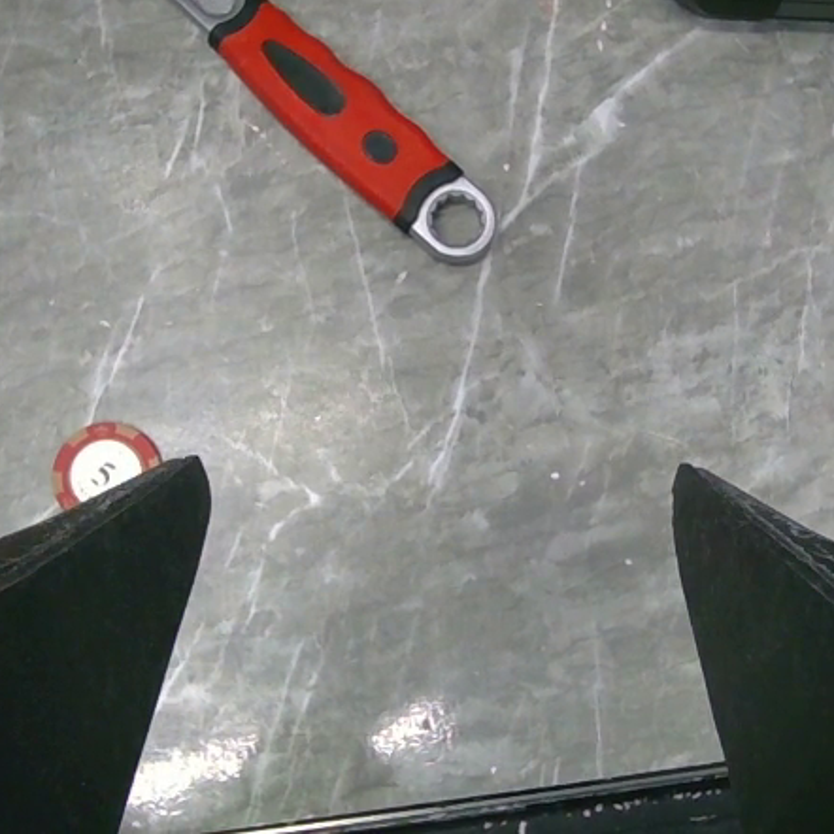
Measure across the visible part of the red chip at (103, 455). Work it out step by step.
True size ≈ 3.7 cm
Edge pixels: (53, 481), (145, 435)
Size in the image = √((145 - 53)² + (481 - 435)²) = 103 px
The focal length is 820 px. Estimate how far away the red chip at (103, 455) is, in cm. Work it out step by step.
Depth = focal length × true size / size in the image = 820 × 3.7 / 103 = 29.5 cm
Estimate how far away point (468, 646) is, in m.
0.313
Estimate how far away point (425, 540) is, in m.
0.315
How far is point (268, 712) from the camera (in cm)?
30.4
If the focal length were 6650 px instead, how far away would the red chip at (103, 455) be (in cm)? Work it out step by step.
Depth = focal length × true size / size in the image = 6650 × 3.7 / 103 = 238.9 cm
